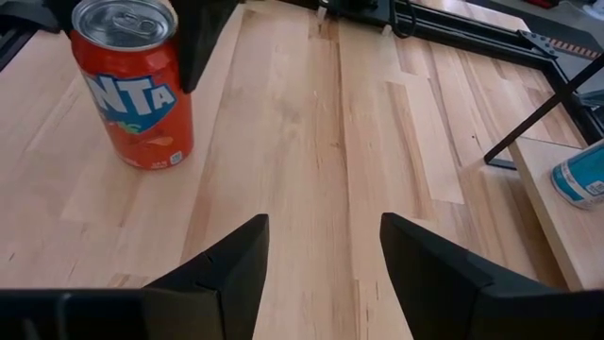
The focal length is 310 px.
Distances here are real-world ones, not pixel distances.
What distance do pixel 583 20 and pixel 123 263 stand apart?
175.26 inches

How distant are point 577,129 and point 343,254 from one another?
459 mm

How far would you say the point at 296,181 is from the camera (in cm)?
29.5

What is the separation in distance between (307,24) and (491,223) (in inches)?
13.91

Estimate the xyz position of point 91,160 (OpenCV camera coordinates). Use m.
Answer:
(-0.177, -0.010, 0.256)

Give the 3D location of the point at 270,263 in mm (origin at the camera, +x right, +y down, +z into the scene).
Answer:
(-24, 73, 246)

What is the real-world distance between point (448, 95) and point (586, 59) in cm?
321.6

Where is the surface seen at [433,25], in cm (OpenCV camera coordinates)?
(22.1, -24.1, 49.9)

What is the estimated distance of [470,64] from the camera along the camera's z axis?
19.52 inches

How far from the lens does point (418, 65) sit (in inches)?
17.95

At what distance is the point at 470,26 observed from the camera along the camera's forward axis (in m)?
0.531

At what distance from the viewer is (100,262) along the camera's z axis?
0.217 meters

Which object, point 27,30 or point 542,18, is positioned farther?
point 542,18

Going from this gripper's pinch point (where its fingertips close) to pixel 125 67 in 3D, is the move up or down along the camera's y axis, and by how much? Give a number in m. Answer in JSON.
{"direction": "up", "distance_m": 0.077}

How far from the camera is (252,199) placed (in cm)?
27.3

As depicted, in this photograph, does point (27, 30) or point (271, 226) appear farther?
point (27, 30)

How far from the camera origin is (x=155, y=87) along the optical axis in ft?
0.613

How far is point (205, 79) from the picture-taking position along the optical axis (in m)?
0.337

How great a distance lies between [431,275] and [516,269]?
0.302 meters

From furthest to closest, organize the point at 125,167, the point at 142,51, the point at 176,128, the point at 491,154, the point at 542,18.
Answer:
the point at 542,18
the point at 491,154
the point at 125,167
the point at 176,128
the point at 142,51

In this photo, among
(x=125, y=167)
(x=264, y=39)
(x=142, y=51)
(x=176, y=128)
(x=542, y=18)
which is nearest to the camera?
(x=142, y=51)

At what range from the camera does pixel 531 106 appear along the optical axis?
472mm

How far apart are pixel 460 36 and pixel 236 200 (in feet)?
1.537

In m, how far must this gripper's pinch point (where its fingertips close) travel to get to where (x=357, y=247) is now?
0.175

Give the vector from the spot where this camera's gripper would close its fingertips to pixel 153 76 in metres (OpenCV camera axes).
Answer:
(-0.097, -0.075, 0.070)

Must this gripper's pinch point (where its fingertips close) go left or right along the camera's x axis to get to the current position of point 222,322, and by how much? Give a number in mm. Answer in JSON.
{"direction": "left", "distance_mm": 26}
